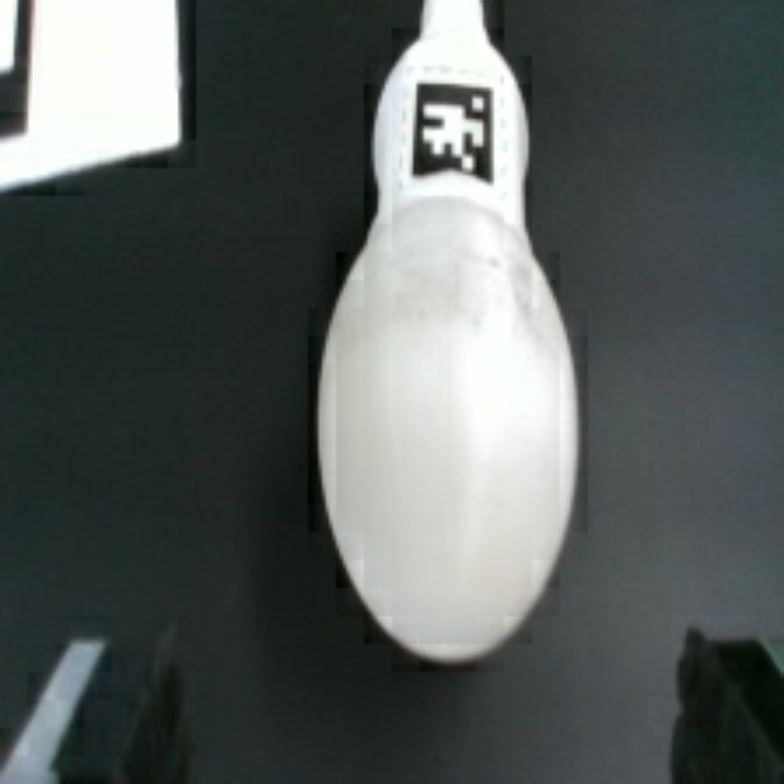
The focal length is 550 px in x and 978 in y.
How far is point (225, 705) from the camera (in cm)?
14.1
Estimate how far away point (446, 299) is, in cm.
10.7
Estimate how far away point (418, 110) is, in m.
0.141
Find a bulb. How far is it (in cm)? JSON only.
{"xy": [446, 411], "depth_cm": 10.5}
